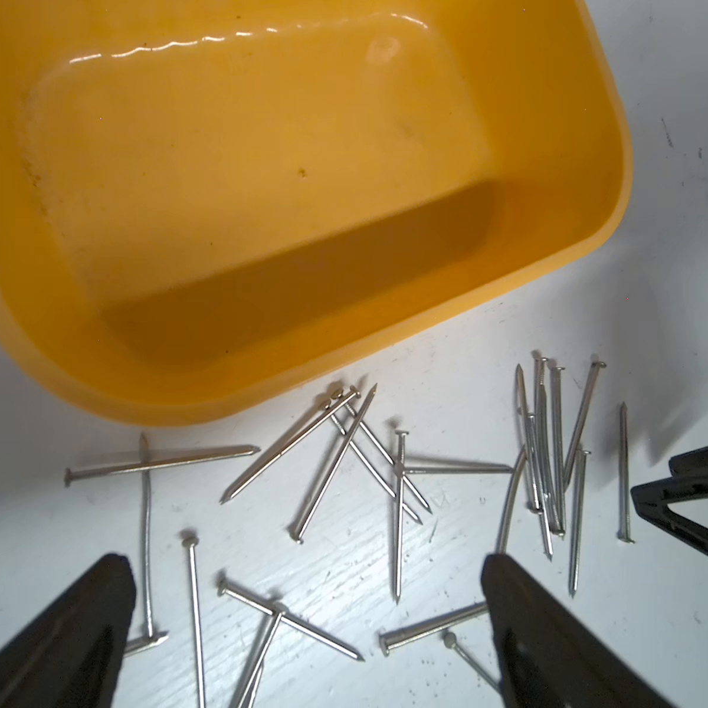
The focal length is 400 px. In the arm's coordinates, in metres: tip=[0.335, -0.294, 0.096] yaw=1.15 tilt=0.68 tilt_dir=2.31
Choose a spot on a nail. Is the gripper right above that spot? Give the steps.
Nail: pixel (256, 470)
Where the gripper would land: (253, 498)
Offset right in the picture ≈ 0.000 m
Offset up in the picture ≈ 0.012 m
Picture right, in the arm's axes = (cos(yaw), sin(yaw)) = (cos(1.15), sin(1.15)) = (0.408, 0.913)
Picture up, in the arm's axes = (-sin(yaw), cos(yaw)) = (-0.913, 0.408)
Move = offset right * picture right + offset up * picture up = 0.000 * (0.408, 0.913) + 0.012 * (-0.913, 0.408) = (-0.011, 0.005) m
Target = tip + move = (0.335, -0.294) + (-0.011, 0.005) = (0.324, -0.289) m
Distance to move = sqrt((-0.011)^2 + 0.005^2) = 0.012 m
Lined up (within 0.02 m)? 0.012 < 0.02, so yes
